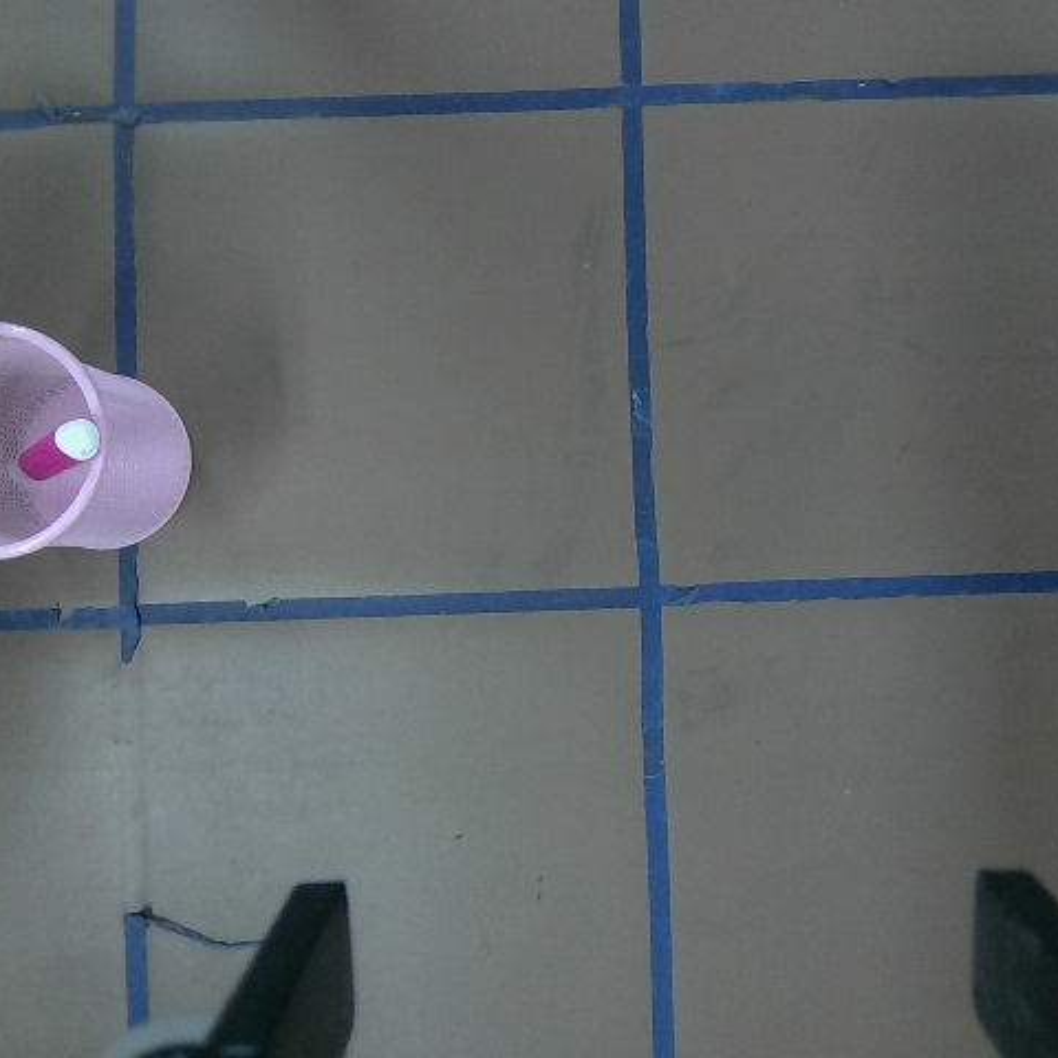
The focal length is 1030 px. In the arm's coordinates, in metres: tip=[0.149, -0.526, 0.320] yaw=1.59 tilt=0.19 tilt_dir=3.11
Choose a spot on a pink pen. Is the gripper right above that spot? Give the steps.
Pink pen: at (73, 441)
Going straight down, the gripper lands at: (604, 708)
Gap right in the image ≈ -0.193 m
Gap up in the image ≈ 0.112 m
Image right, in the arm's axes = (cos(yaw), sin(yaw)) = (cos(1.59), sin(1.59)) = (-0.019, 1.000)
Image up, in the arm's axes = (-sin(yaw), cos(yaw)) = (-1.000, -0.019)
Move = gap right × image right + gap up × image up = -0.193 × (-0.019, 1.000) + 0.112 × (-1.000, -0.019) = (-0.108, -0.195) m
Target = tip + move = (0.149, -0.526) + (-0.108, -0.195) = (0.041, -0.721) m
Distance to move = √((-0.108)² + (-0.195)²) = 0.223 m
Lined up (within 0.02 m)? 0.223 ≥ 0.02, so no
